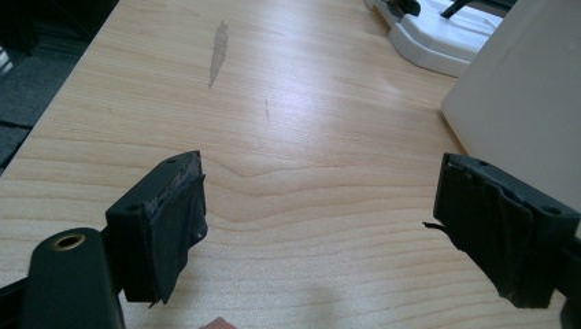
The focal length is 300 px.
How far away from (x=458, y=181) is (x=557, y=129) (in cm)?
12.8

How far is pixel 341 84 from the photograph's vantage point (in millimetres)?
255

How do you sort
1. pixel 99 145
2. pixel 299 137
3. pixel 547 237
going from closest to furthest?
pixel 547 237 < pixel 99 145 < pixel 299 137

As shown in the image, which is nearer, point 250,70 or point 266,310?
point 266,310

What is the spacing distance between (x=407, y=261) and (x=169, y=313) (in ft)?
0.388

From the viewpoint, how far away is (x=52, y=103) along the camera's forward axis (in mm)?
162

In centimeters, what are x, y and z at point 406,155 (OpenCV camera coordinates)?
(8.4, -0.7, 21.6)

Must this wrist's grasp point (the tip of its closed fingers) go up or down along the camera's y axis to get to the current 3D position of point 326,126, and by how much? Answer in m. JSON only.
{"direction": "up", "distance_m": 0.029}

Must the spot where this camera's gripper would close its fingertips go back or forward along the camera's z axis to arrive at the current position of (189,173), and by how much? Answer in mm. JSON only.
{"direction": "back", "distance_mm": 23}

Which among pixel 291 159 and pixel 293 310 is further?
pixel 291 159

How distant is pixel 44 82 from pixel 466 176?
4.494ft

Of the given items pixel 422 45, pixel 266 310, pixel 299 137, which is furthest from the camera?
pixel 422 45

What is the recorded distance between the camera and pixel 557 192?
0.167 metres

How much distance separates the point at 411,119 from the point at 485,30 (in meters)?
0.214

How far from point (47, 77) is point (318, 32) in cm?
120.0

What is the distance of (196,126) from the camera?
0.587 ft

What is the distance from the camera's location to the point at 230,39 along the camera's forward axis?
0.826 ft

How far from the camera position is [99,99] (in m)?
0.173

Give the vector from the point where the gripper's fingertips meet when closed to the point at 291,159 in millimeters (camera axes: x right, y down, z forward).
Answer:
(-10, -5, 70)

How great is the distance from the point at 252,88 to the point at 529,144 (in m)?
0.183

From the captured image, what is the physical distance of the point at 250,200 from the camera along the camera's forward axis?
0.511ft

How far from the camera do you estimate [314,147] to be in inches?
7.66

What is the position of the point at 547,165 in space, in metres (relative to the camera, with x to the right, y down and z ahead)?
(0.150, 0.000, 0.172)

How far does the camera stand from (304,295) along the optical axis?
0.132 m

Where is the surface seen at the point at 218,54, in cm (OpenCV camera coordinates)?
(-5.7, -8.7, 23.3)

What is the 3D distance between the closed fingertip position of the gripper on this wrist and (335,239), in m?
0.058
